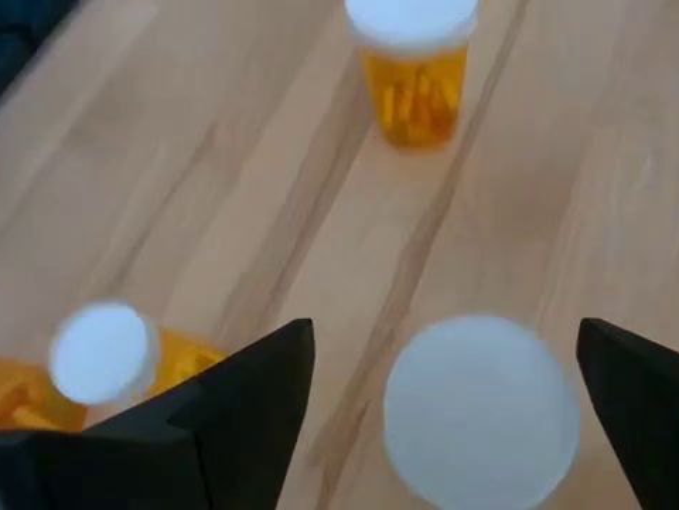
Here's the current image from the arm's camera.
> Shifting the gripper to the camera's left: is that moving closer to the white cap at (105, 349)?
yes
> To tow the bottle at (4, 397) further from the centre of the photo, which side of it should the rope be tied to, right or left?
left
